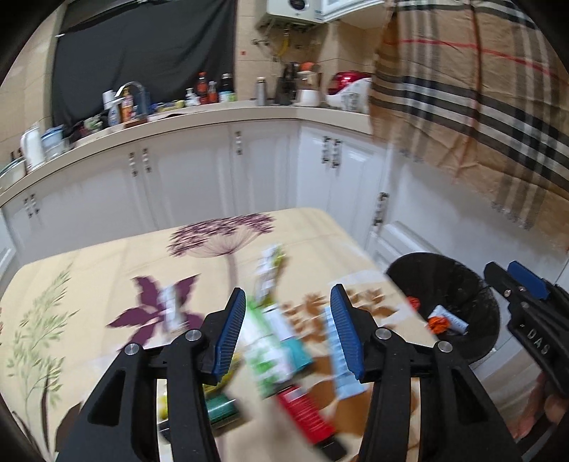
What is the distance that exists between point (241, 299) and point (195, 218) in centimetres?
106.8

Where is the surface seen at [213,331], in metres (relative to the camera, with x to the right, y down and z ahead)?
(-0.030, 0.038, 0.080)

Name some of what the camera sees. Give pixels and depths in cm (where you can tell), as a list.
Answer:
- floral table [106,269]: 24.5 cm
- cluttered counter [200,110]
- red packet [306,415]: 11.4 cm
- pale blue packet [338,354]

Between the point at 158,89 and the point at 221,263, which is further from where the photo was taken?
the point at 158,89

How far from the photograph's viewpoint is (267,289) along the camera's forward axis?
229mm

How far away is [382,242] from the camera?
684 mm

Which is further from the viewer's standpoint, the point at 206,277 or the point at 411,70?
the point at 411,70

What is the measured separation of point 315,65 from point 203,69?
2.515 ft

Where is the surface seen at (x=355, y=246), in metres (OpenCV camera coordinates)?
(0.098, 0.012, 0.303)

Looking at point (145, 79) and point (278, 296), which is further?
point (145, 79)

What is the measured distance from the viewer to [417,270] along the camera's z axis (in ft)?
1.362

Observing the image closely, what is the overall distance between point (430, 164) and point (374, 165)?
0.260 metres

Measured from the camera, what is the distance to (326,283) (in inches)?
9.79

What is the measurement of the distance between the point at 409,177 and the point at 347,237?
0.361 metres

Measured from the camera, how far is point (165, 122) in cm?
72.2

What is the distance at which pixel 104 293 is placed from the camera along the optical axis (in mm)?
210

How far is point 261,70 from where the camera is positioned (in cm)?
117.9

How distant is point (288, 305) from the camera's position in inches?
8.74
